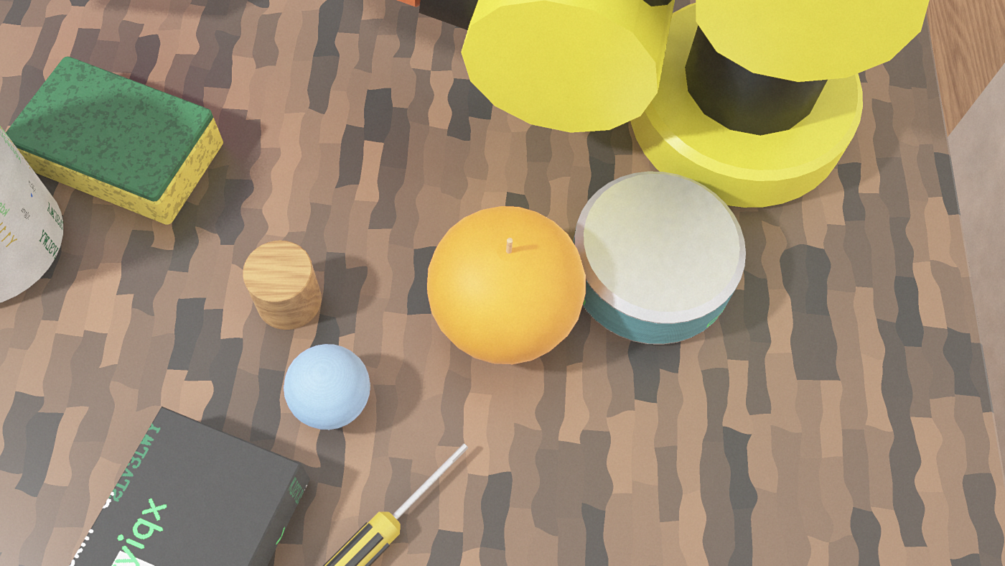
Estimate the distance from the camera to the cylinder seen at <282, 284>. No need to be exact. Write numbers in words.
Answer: Eighteen inches.
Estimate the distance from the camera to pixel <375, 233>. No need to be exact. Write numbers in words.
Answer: Twenty-one inches.
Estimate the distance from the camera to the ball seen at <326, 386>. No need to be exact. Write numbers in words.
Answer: Seventeen inches.
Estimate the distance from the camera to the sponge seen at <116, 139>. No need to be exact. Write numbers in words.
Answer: Twenty inches.
